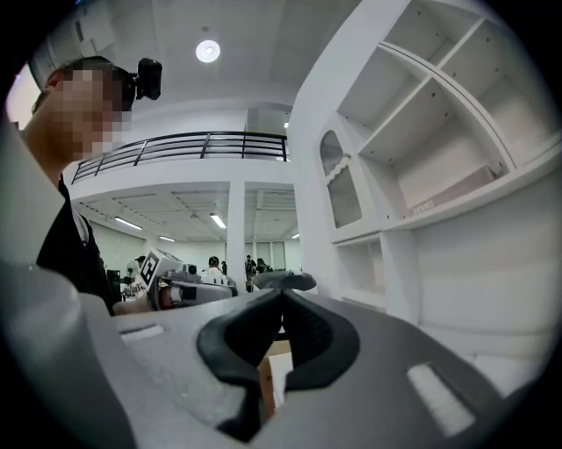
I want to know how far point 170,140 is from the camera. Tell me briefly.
The picture puts point 170,140 at a depth of 2.06 m.
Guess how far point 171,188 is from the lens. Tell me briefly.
The distance from the camera to point 171,188 is 1.82 m.
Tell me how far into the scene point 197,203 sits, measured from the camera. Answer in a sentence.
In this image, the depth of point 197,203 is roughly 2.86 m.
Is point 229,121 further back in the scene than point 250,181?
Yes
